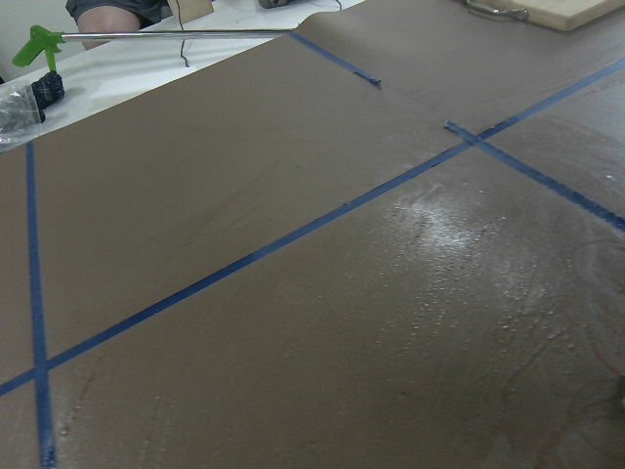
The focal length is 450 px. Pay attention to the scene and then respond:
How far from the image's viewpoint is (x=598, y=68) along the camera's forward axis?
0.448 meters

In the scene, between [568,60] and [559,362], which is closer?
[559,362]

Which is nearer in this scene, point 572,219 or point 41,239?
point 572,219

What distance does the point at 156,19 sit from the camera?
1360 millimetres

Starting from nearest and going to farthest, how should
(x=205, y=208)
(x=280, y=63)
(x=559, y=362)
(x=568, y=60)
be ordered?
(x=559, y=362), (x=205, y=208), (x=568, y=60), (x=280, y=63)

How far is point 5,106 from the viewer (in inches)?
31.81

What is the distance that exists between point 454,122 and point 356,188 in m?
0.124

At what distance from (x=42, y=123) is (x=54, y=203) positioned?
53.3 centimetres

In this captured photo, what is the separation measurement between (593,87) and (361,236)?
10.92 inches

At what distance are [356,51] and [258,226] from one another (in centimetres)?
32.3

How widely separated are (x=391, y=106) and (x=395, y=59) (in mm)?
108

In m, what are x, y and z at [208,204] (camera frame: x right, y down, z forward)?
(-0.099, -0.031, 0.430)

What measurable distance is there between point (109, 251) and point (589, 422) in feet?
1.257

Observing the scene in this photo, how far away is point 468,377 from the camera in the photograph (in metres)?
0.261

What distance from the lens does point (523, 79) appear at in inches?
18.21

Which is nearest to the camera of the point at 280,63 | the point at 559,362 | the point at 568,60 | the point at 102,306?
the point at 559,362

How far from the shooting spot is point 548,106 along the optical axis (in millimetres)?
424

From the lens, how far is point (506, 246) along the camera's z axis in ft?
1.051

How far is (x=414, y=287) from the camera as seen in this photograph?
31.3 cm

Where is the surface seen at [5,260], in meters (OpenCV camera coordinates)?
(-0.299, 0.023, 0.439)

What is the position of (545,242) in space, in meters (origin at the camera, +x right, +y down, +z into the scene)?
(0.161, 0.004, 0.315)

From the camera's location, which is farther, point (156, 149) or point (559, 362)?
point (156, 149)

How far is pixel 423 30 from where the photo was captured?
1.949ft
